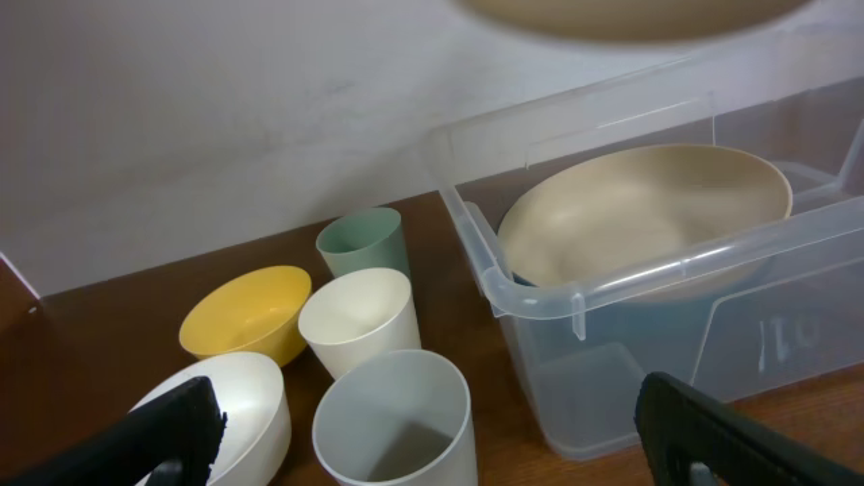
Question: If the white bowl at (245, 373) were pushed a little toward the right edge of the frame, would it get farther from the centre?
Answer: no

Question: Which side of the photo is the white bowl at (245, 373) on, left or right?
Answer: left

